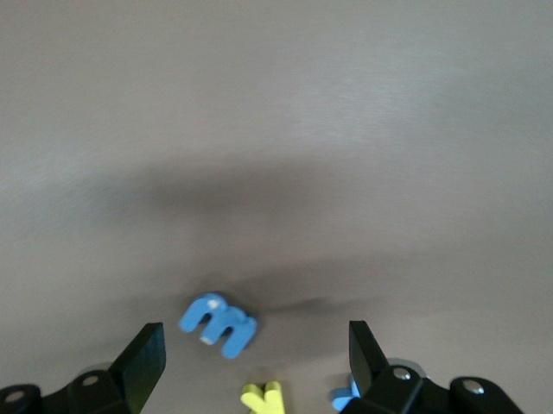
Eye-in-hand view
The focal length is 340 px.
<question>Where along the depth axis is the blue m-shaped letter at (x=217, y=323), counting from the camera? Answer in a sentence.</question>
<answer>I'd say 17.8 cm.</answer>
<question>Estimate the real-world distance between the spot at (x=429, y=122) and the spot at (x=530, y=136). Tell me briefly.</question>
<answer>Estimated: 5.0 cm.</answer>
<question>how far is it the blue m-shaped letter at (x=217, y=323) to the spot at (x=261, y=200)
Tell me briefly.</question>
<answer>Around 7.0 cm, point to point.</answer>
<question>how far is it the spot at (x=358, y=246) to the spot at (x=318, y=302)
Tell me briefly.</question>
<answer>3.8 cm</answer>
